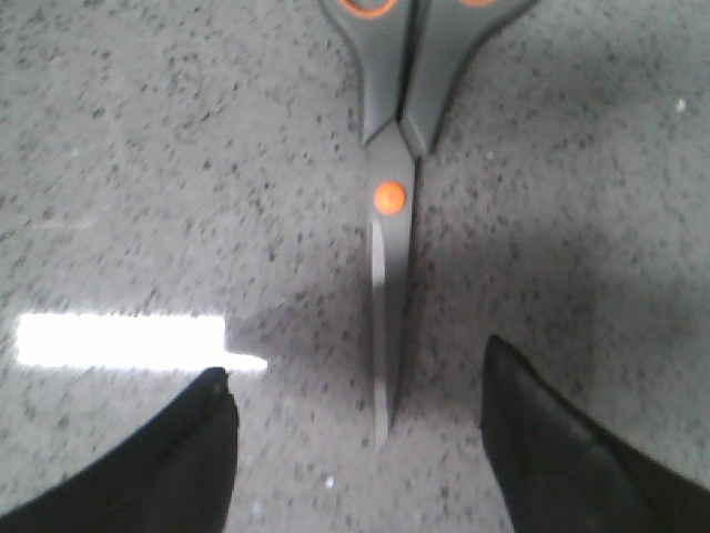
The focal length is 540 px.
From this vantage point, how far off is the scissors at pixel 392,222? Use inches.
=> 6.9 in from the camera.
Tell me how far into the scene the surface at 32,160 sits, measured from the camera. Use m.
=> It's 0.180 m away.
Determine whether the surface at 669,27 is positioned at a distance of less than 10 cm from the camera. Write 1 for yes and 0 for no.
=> 0
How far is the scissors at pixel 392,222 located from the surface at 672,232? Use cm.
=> About 9.3 cm apart.
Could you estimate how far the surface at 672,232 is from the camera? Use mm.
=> It's roughly 181 mm from the lens.
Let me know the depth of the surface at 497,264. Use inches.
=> I'd say 7.1 in.
